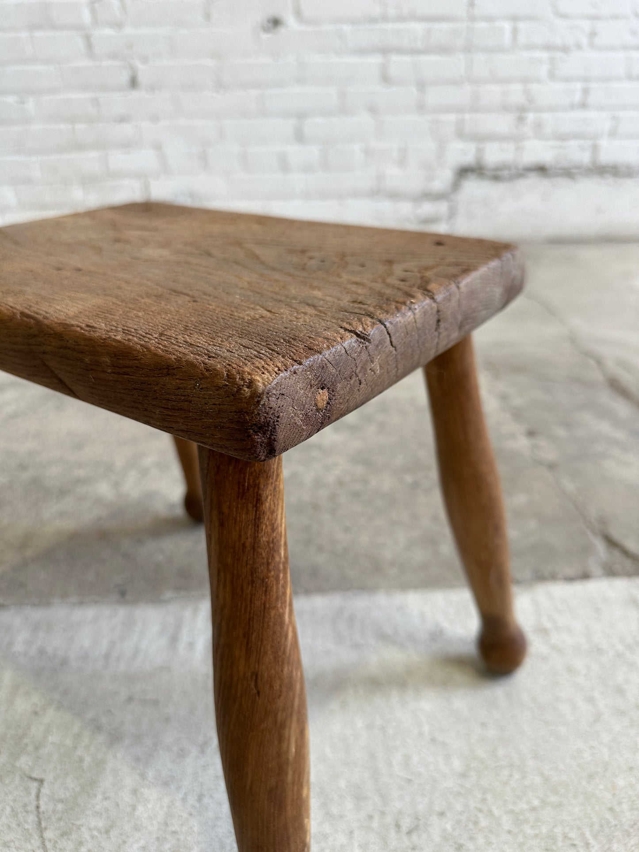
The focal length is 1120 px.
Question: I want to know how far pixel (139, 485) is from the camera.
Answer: 104cm.

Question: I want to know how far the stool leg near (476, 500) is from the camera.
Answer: 74cm.

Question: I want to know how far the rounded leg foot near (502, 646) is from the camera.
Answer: 77cm.

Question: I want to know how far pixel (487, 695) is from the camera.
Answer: 76cm.

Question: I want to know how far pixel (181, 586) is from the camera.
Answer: 87cm.

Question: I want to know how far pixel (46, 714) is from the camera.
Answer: 75cm.

